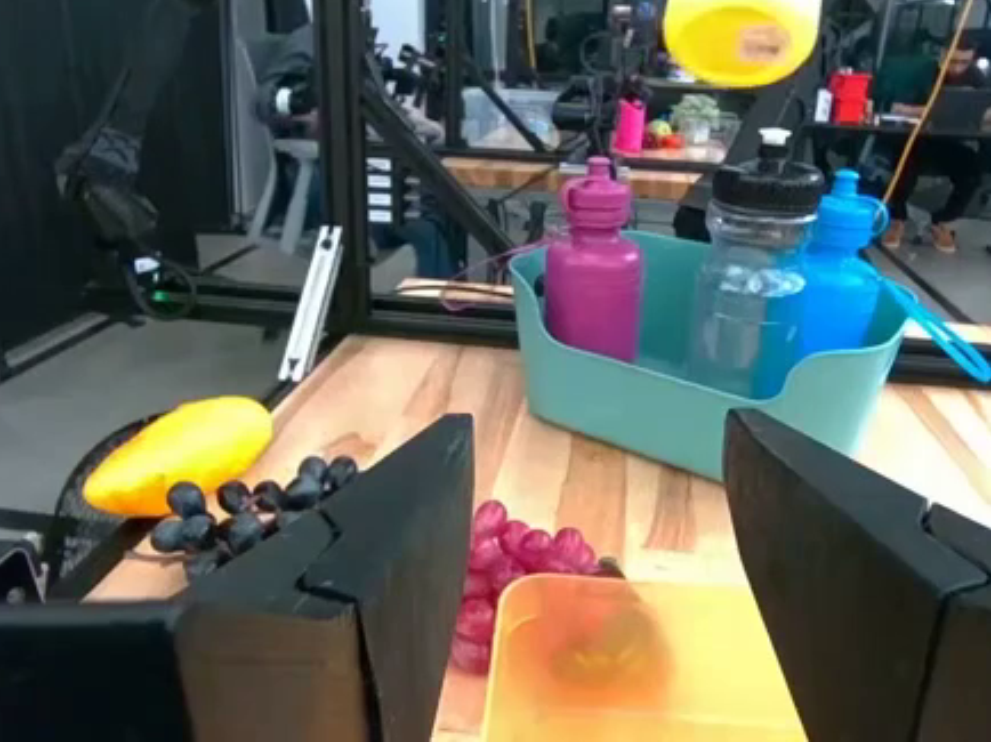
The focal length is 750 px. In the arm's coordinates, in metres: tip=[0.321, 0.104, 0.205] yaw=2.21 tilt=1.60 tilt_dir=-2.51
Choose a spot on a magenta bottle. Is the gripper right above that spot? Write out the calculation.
Magenta bottle: at (594, 263)
Where the gripper would land: below the picture
Offset right in the picture ~ 0.026 m
Offset up in the picture ~ 0.413 m
Picture right, in the arm's axes = (cos(yaw), sin(yaw)) = (cos(2.21), sin(2.21)) = (-0.597, 0.803)
Picture up, in the arm's axes = (-sin(yaw), cos(yaw)) = (-0.803, -0.597)
Move = offset right * picture right + offset up * picture up = 0.026 * (-0.597, 0.803) + 0.413 * (-0.803, -0.597) = (-0.347, -0.226) m
New position = tip + move = (0.321, 0.104) + (-0.347, -0.226) = (-0.026, -0.122) m
Distance to move = sqrt((-0.347)**2 + (-0.226)**2) = 0.414 m
Lined up (within 0.02 m)? 0.414 >= 0.02, so no
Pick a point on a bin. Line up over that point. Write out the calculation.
Bin: at (622, 407)
Where the gripper would land: below the picture
Offset right in the picture ~ 0.044 m
Offset up in the picture ~ 0.373 m
Picture right, in the arm's axes = (cos(yaw), sin(yaw)) = (cos(2.21), sin(2.21)) = (-0.597, 0.803)
Picture up, in the arm's axes = (-sin(yaw), cos(yaw)) = (-0.803, -0.597)
Move = offset right * picture right + offset up * picture up = 0.044 * (-0.597, 0.803) + 0.373 * (-0.803, -0.597) = (-0.326, -0.187) m
New position = tip + move = (0.321, 0.104) + (-0.326, -0.187) = (-0.005, -0.083) m
Distance to move = sqrt((-0.326)**2 + (-0.187)**2) = 0.376 m
Lined up before the move (within 0.02 m)? 0.376 >= 0.02, so no
